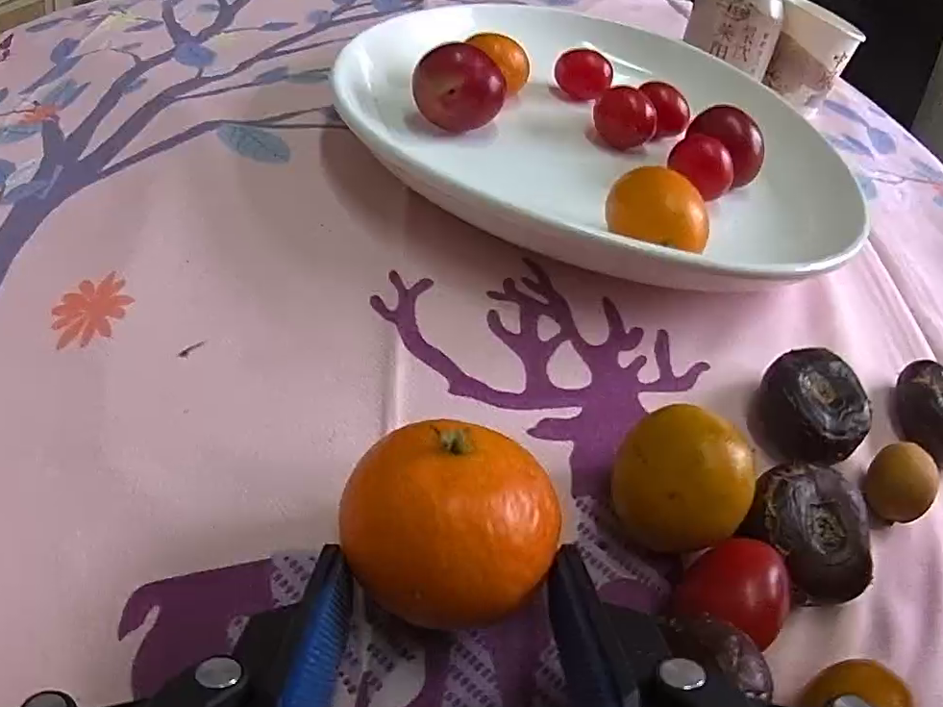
**If the orange fruit located at <448, 510> is pushed straight away from the paper cup, which way does the orange fruit located at <448, 510> slide in the image, left or right?**
left

**If a wiper moved rightward across the whole photo, which would it pass later, the red tomato located at <736, 583> or the orange fruit located at <448, 510>?**
the red tomato

**If the photo were a map with north at the top, would the orange fruit located at <448, 510> be north of the paper cup?**
no

**If a lamp at the camera lit two equally pale objects, which would get less light, the red tomato located at <736, 583> or the paper cup?**
the paper cup

**Which way should the gripper drift, left or right, to steer clear of the paper cup?**
left

**Someone sharing the camera's viewpoint is told to glance toward the red tomato located at <736, 583>. With 12 o'clock straight ahead, should they glance nearer 3 o'clock or 9 o'clock?**
3 o'clock

